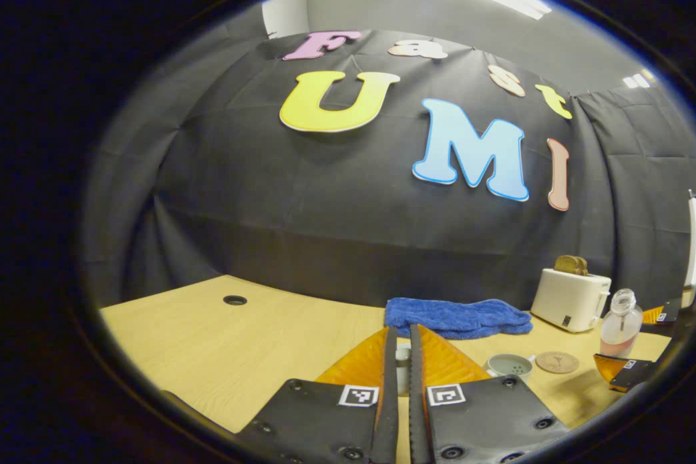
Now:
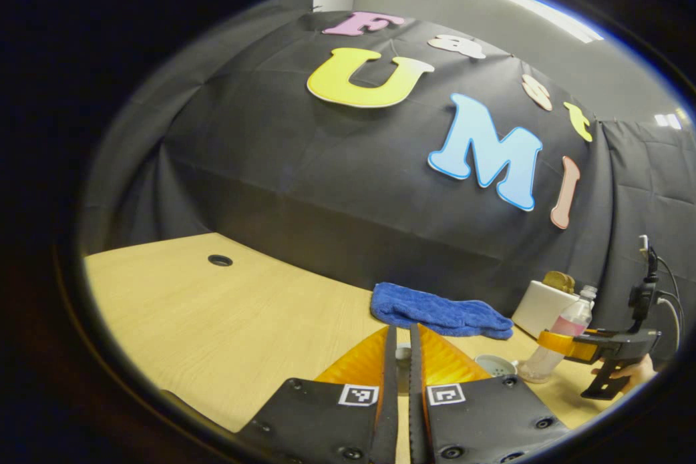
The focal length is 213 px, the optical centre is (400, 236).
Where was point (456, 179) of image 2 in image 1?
[445, 185]
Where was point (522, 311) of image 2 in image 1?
[539, 302]
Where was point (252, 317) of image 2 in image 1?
[273, 348]
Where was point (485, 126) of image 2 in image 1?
[462, 125]
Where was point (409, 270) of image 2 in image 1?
[417, 281]
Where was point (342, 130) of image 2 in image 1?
[324, 157]
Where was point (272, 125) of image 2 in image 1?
[256, 164]
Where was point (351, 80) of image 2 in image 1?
[321, 105]
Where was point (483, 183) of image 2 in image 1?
[472, 183]
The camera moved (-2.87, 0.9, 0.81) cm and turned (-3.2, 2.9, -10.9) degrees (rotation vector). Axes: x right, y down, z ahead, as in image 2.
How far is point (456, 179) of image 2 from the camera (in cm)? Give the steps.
In image 1: (445, 185)
Lens distortion: too large to triangulate
Depth by eye ≈ 54.8 cm
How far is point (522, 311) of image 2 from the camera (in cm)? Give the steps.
In image 1: (539, 302)
Lens distortion: too large to triangulate
Depth by eye ≈ 56.5 cm
